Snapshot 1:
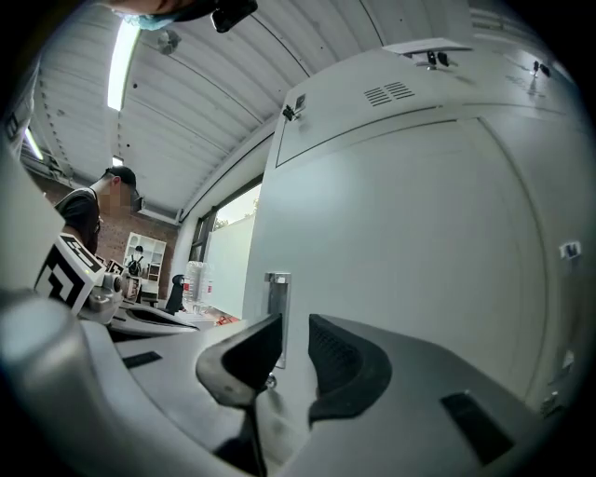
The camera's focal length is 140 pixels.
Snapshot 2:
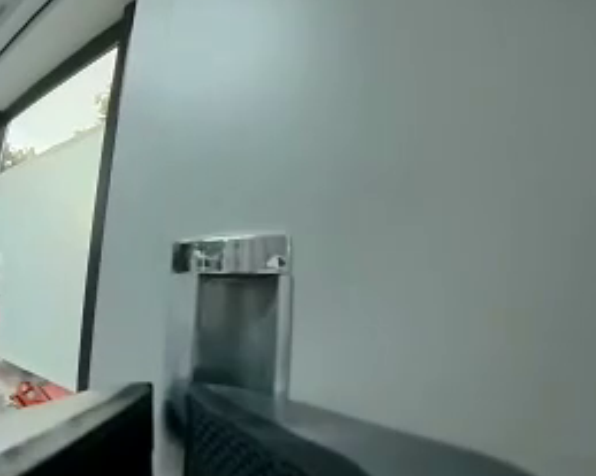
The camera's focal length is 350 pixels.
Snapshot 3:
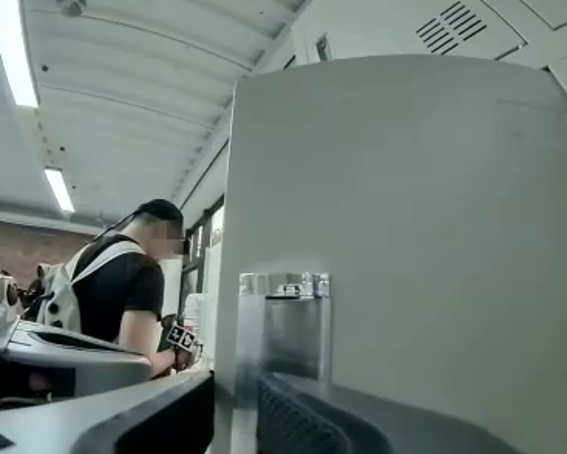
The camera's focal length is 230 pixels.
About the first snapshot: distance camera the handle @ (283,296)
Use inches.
5.6
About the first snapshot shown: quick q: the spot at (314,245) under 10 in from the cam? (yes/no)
Yes.
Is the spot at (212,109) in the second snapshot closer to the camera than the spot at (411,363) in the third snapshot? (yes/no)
No.
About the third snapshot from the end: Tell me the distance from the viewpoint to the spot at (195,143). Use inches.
55.8
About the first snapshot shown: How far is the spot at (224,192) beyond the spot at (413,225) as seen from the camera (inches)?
80.5
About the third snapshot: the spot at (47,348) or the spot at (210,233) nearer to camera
spot at (47,348)
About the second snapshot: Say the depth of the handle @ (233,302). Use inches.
4.3
